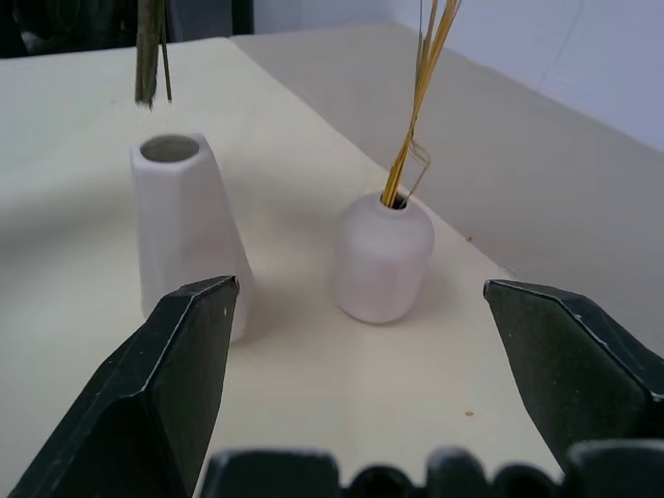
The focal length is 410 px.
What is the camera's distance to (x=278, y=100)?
59.1 cm

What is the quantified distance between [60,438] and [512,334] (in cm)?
8.7

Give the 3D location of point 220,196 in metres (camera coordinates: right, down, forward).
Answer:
(-0.061, -0.029, 0.231)

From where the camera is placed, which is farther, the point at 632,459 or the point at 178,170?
the point at 178,170

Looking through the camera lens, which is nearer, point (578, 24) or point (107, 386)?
point (107, 386)

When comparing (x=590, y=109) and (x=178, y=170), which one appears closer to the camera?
(x=178, y=170)

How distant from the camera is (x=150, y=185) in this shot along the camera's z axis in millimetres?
206

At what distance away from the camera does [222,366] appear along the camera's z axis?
9.3 cm

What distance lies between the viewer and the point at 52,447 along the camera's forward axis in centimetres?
5.3

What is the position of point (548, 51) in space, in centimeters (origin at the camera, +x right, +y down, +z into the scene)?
(35.6, -31.7, 65.2)

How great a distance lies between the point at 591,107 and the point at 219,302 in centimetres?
73.0

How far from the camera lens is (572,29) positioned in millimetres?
614

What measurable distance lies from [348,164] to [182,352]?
0.44m

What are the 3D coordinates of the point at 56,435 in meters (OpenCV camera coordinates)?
(-0.037, 0.025, 0.054)

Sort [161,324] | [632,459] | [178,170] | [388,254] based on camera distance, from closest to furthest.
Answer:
[632,459] < [161,324] < [178,170] < [388,254]

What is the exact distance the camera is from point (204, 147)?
219mm

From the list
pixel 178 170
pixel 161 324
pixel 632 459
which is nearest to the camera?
pixel 632 459

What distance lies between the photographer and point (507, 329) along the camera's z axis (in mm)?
94

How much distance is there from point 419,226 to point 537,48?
0.57m

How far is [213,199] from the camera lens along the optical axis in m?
0.23

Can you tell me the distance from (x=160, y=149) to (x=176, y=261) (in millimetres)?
63

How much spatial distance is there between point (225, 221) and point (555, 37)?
0.66 meters

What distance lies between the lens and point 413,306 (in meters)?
0.35
